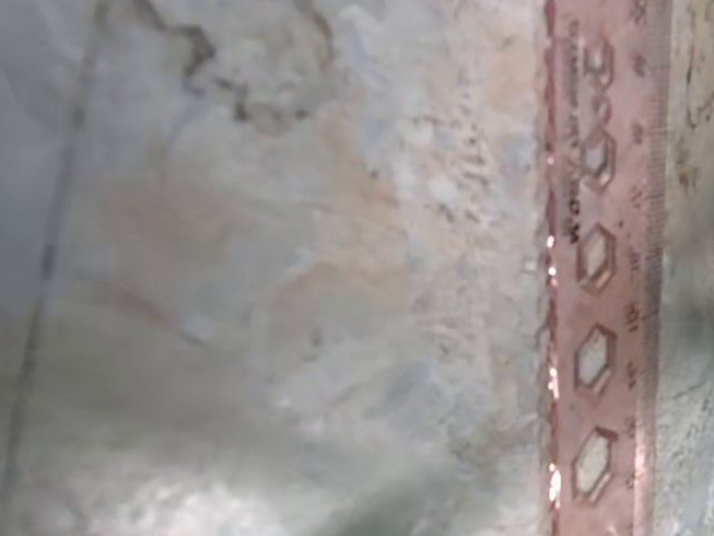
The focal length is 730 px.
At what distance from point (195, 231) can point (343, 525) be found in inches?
1.51

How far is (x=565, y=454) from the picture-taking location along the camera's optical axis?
11.8 centimetres

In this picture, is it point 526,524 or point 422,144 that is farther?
point 526,524

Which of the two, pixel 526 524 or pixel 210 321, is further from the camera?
pixel 526 524

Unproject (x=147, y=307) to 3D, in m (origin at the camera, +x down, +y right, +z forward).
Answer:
(0.004, -0.018, 0.077)

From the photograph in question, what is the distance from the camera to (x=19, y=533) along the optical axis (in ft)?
0.241

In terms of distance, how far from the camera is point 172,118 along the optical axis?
0.076 meters

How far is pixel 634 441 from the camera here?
131 millimetres

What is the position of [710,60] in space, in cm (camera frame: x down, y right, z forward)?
(-3.7, 6.5, 12.7)

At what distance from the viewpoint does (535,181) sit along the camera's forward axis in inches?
4.13

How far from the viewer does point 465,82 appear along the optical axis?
0.094m

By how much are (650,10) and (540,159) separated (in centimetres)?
3.4

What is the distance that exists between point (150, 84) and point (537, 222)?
5.4cm

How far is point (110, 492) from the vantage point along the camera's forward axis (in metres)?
0.077

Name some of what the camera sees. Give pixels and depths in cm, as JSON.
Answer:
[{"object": "ruler", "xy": [599, 333], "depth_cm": 11.8}]

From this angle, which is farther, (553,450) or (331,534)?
(553,450)

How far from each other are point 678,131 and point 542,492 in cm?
6.5

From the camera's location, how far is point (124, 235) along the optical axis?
0.246ft
